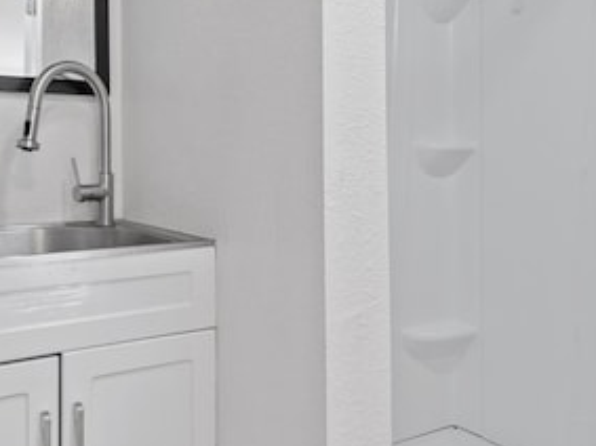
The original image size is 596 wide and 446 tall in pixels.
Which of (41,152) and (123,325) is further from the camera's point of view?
(41,152)

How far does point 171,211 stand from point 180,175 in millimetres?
93

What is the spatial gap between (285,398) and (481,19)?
66.3 inches

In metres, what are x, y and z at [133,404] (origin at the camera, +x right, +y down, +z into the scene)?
(-0.31, 0.33, 1.19)

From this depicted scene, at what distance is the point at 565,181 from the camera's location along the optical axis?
210cm

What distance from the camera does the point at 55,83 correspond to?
156 centimetres

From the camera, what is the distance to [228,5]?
1.20 m

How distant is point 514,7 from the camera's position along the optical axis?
216 centimetres

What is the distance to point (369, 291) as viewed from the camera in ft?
3.57

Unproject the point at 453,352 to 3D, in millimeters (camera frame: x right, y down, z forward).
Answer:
(541, 447, 2403)

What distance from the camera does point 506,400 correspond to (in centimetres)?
232

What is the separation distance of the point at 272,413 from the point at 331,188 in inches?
16.6

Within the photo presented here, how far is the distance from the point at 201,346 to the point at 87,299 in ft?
0.85

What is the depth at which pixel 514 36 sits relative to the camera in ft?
7.16

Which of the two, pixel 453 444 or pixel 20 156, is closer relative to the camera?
pixel 20 156

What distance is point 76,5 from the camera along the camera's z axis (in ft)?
5.21

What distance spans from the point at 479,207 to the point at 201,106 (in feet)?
4.45

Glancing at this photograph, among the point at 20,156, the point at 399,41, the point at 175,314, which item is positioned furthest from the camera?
the point at 399,41

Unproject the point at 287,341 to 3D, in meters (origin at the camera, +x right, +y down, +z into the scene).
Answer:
(-0.02, 0.20, 1.12)

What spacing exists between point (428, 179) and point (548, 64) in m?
0.54

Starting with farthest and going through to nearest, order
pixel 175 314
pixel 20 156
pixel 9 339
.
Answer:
pixel 20 156 → pixel 175 314 → pixel 9 339

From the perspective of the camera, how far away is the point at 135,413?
1196 millimetres
